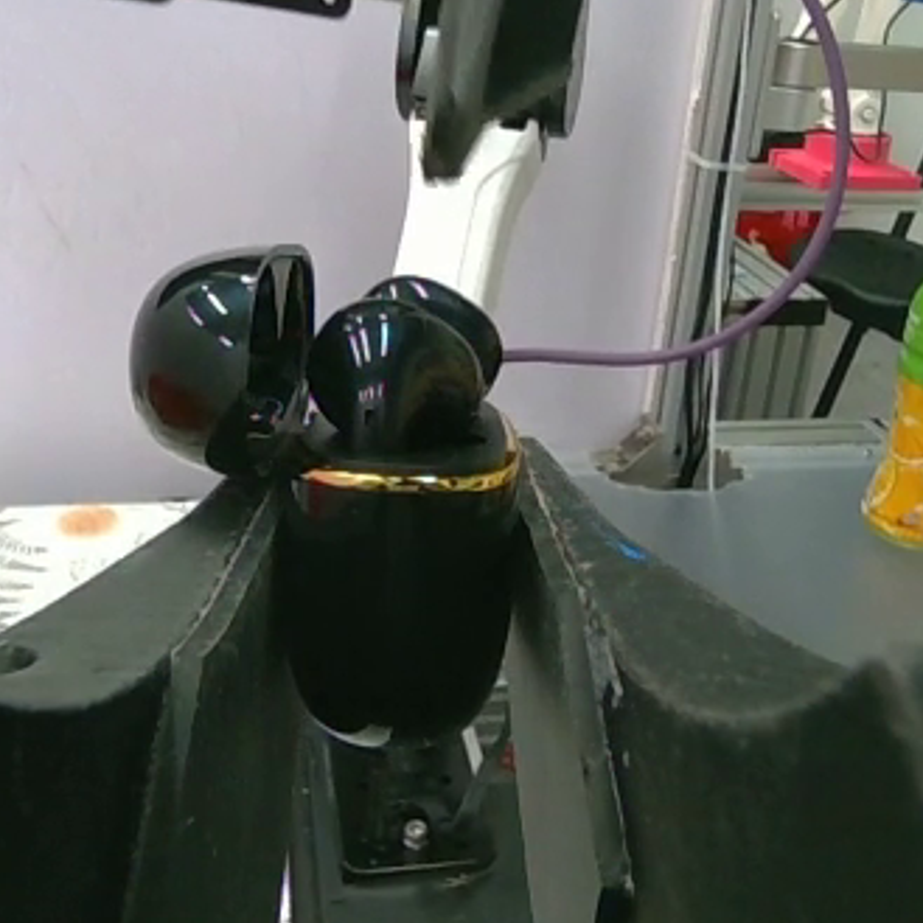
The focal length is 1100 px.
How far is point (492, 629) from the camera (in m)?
0.11
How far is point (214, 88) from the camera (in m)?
0.72
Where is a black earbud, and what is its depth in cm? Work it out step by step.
Pixel: (223, 332)
Endpoints: (221, 256), (221, 472)
Size in pixels = 472 - 256 = 216 px
True size ~ 2.1 cm
Distance from the camera = focal length * true size / size in pixels = 1100 * 2.1 / 216 = 10.7 cm
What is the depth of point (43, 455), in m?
0.79
